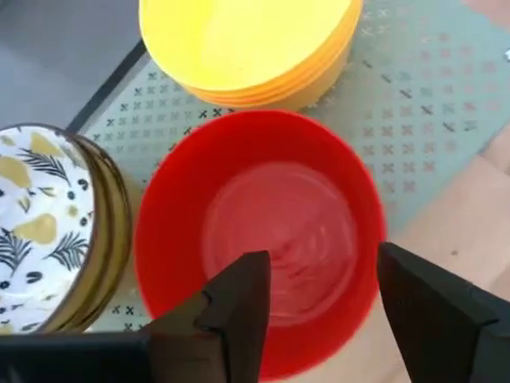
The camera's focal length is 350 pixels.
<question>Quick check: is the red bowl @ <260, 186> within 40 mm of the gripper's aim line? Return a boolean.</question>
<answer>true</answer>
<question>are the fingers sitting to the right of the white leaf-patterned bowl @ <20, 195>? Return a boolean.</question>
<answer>true</answer>
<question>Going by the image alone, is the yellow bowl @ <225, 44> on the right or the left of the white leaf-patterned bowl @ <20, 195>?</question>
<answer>right</answer>
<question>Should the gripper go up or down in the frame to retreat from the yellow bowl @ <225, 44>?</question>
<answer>down</answer>
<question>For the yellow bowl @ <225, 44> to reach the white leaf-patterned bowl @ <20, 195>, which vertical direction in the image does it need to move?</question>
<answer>down</answer>
